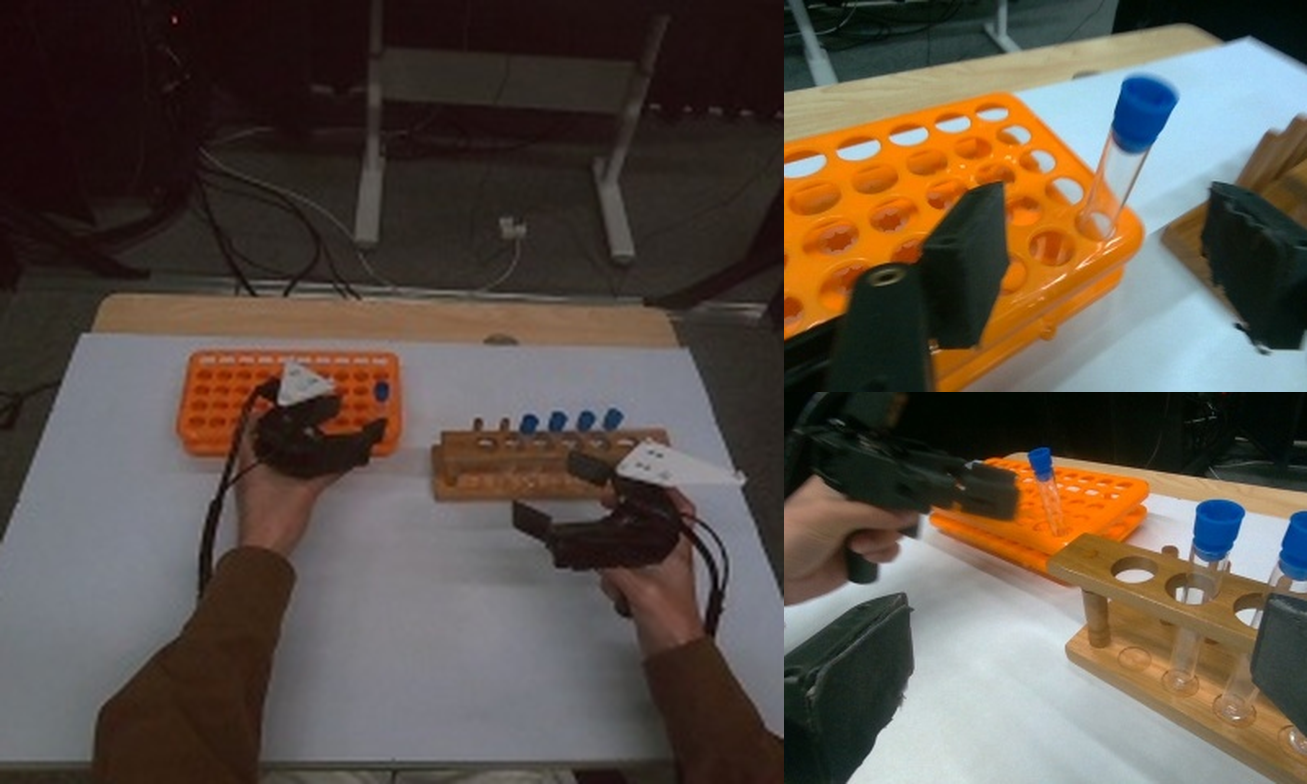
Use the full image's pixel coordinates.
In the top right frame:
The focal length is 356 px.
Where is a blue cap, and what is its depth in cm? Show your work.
Location: (1144, 112)
Edges: (1122, 147), (1156, 80)
Span in pixels = sqrt((1156 - 1122)**2 + (147 - 80)**2) = 75 px
Real span ~ 2.1 cm
Depth = focal length * real span / span in pixels = 356 * 2.1 / 75 = 10.0 cm
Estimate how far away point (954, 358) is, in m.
0.115
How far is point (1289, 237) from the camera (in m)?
0.070
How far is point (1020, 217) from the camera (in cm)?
15.5
